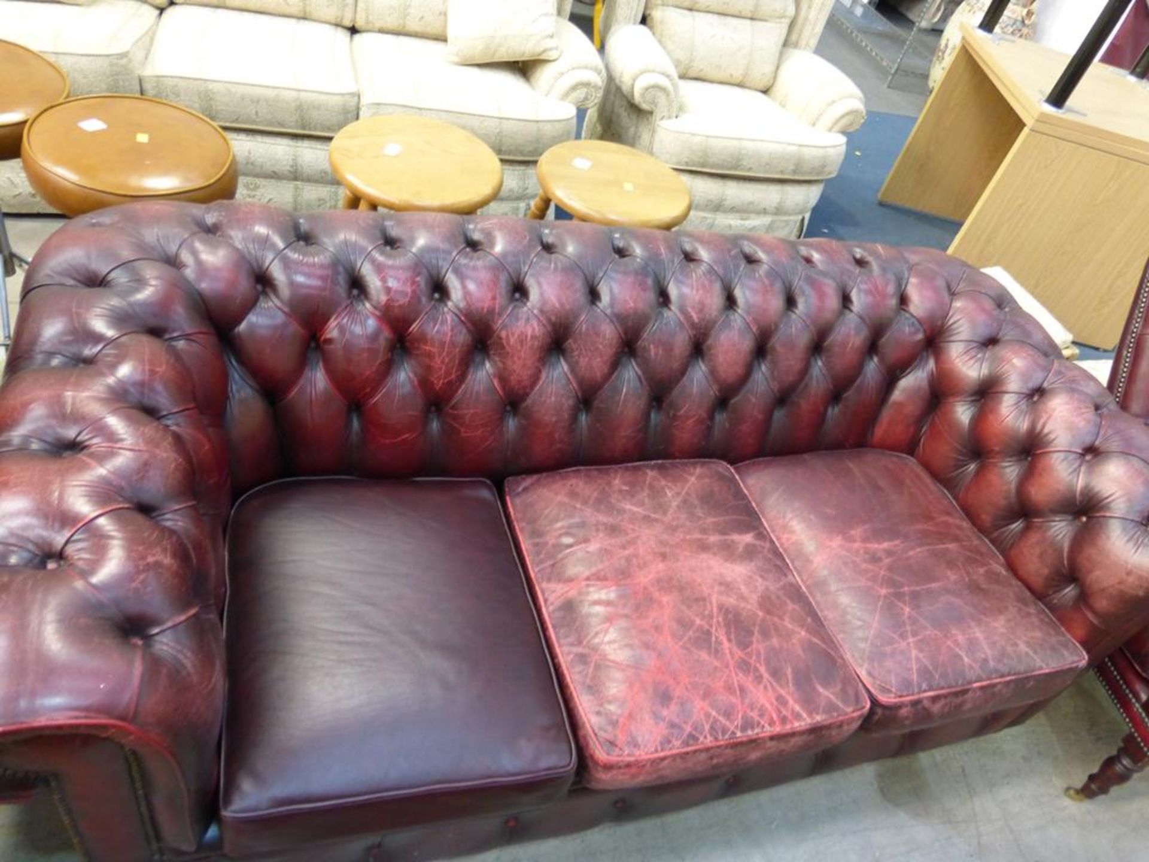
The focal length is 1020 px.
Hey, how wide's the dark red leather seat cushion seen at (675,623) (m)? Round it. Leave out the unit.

0.5

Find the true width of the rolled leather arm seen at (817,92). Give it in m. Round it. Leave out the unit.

0.2

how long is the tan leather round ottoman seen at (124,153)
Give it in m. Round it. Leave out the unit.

0.4

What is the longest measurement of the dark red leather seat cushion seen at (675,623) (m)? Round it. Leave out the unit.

0.6

